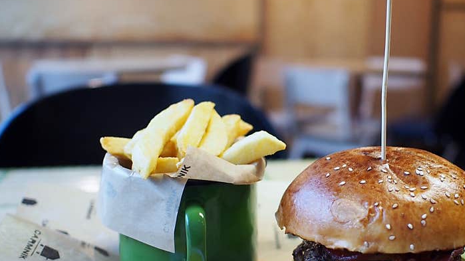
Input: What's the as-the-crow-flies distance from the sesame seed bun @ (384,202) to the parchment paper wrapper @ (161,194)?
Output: 118 millimetres
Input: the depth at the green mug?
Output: 492 millimetres
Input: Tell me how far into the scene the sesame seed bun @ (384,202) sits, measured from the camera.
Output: 492 millimetres
